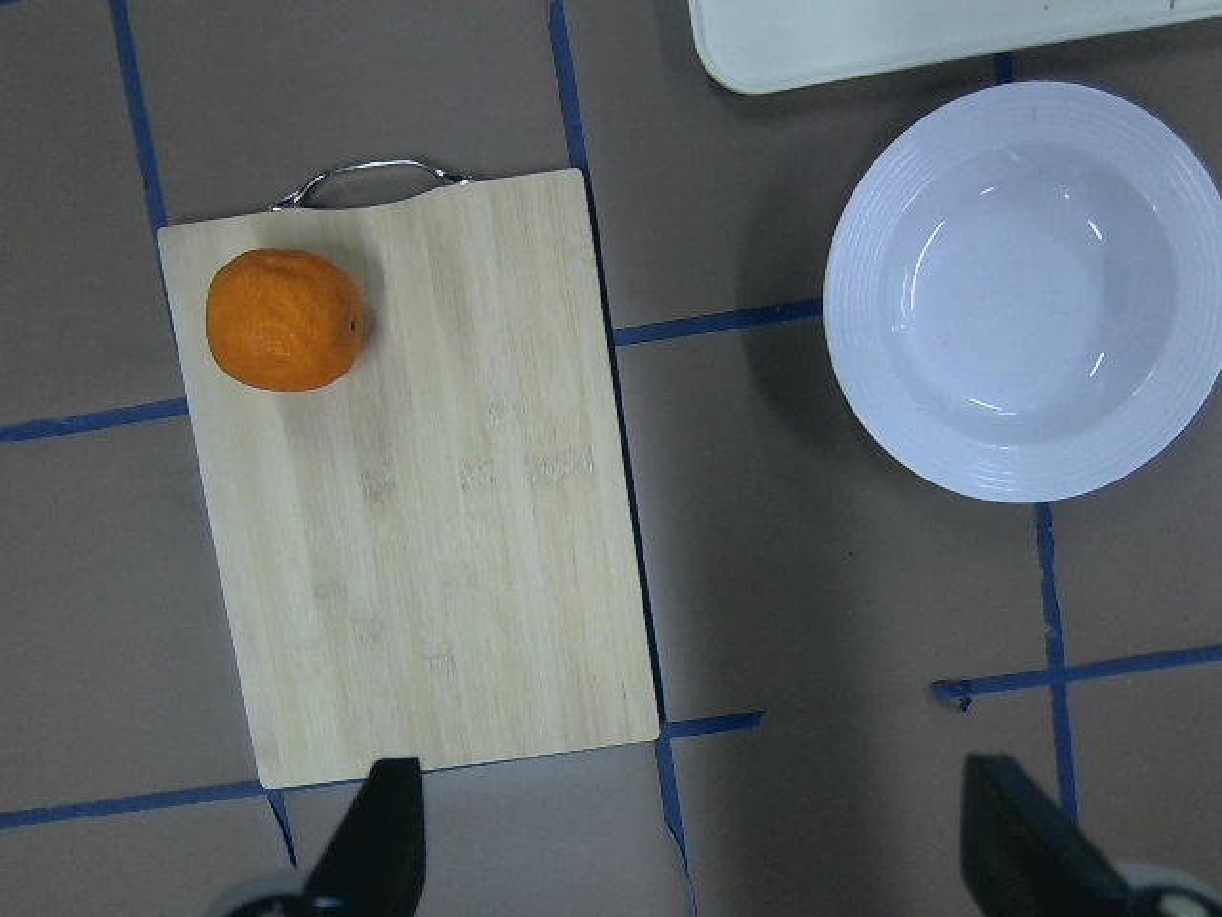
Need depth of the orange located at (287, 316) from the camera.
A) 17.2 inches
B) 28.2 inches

A)

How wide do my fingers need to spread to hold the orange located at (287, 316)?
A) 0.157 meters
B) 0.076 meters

B)

